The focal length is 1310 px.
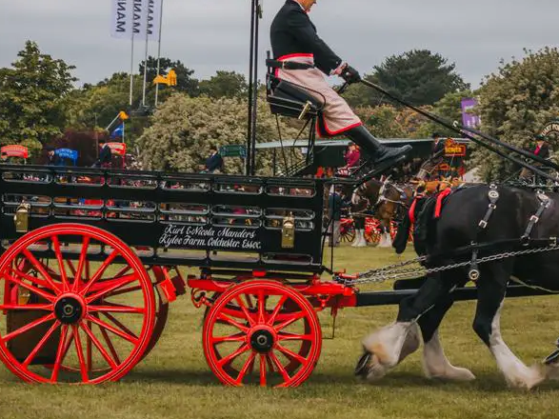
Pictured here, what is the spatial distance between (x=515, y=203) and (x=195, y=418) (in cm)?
355

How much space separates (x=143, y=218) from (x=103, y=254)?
0.47 meters

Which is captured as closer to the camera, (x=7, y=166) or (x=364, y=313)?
(x=7, y=166)

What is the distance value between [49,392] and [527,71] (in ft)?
144

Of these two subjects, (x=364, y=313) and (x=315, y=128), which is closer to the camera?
(x=315, y=128)

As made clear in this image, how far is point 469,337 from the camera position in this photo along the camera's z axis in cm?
1501

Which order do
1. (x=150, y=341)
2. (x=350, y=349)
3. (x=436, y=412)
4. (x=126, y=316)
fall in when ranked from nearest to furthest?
(x=436, y=412)
(x=150, y=341)
(x=350, y=349)
(x=126, y=316)

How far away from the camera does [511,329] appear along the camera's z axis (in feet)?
52.2

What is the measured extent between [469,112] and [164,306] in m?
43.0

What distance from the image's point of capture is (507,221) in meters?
11.2

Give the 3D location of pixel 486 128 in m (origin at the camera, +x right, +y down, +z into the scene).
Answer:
(8.49, -3.34, 53.80)

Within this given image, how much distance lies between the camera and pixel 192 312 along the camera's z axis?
17908mm

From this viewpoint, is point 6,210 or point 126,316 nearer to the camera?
point 6,210

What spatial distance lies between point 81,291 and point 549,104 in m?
42.8

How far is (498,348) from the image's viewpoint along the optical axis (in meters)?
10.9

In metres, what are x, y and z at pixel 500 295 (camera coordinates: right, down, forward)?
(1.88, 0.73, 11.13)

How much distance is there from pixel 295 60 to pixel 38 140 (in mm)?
64481

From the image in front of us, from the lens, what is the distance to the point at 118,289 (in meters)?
11.2

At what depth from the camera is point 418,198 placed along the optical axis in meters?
12.0

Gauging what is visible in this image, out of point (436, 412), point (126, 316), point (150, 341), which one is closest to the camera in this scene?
point (436, 412)

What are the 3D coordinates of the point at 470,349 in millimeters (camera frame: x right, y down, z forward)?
(2035, 1484, 13910)

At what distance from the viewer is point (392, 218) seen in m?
34.0

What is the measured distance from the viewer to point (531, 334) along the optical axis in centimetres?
1529
